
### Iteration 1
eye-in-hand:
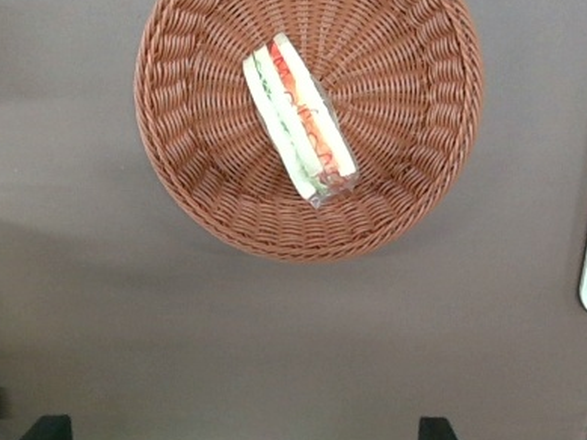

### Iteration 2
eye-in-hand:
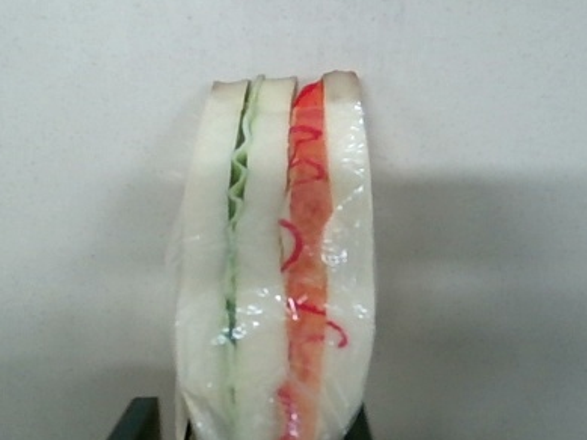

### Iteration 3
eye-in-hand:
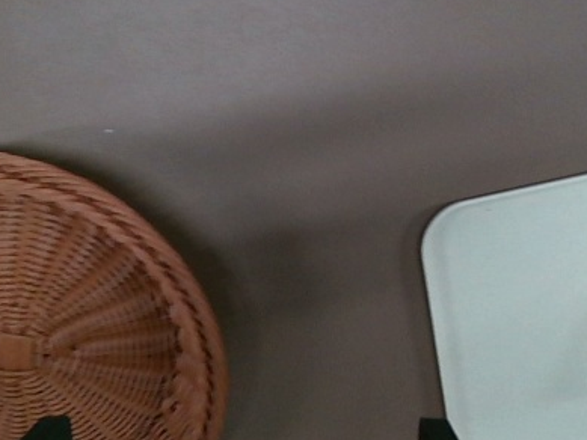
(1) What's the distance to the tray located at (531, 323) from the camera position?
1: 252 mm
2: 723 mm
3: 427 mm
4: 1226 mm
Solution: 3
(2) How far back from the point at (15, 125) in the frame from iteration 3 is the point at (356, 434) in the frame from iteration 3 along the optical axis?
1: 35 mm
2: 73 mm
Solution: 2
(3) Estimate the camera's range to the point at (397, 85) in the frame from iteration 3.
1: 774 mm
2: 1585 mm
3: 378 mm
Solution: 3
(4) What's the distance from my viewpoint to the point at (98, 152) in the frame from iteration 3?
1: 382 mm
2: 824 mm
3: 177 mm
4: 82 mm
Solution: 1
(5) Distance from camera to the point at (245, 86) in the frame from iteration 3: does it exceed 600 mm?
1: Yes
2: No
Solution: 2
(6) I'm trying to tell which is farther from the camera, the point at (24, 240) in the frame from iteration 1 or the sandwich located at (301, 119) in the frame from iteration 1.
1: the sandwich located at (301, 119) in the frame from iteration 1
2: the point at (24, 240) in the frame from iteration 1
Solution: 2
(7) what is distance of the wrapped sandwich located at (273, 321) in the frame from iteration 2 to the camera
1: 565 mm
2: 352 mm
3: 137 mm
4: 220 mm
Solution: 3
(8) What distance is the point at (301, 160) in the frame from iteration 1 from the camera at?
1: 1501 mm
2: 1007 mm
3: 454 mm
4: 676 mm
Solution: 3
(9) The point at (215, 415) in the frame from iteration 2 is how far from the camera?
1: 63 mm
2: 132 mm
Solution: 2
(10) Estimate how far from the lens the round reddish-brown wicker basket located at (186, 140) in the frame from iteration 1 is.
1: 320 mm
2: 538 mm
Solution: 2
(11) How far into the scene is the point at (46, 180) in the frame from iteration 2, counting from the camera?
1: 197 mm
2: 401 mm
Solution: 1
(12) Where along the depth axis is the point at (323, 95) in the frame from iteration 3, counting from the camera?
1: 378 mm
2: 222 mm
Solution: 1
